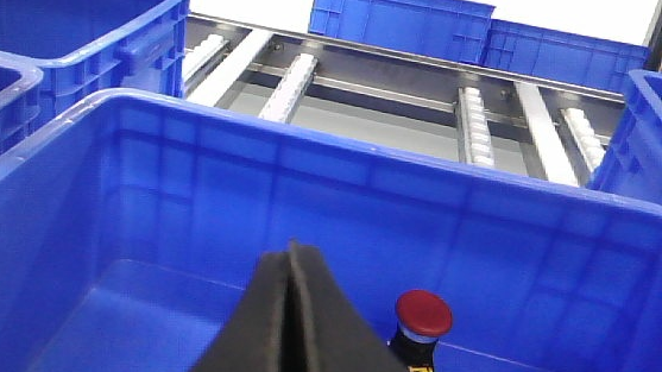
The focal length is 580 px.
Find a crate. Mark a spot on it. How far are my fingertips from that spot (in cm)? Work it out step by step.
Where the fingertips would meet: at (289, 293), depth ~ 11.7 cm
Crate: at (420, 23), depth ~ 113.2 cm
Ahead = object depth - fingertip depth = 113.2 - 11.7 = 101.5 cm
Right of the fingertips ~ 25.9 cm
Down from the fingertips ~ -24.9 cm
Total distance = sqrt(ahead**2 + right**2 + down**2) = sqrt(101.5**2 + 25.9**2 + (-24.9)**2) = 107.7 cm
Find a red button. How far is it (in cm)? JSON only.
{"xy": [422, 313], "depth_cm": 38.5}
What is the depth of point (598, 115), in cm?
89.9
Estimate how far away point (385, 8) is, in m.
1.137
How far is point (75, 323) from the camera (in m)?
0.433
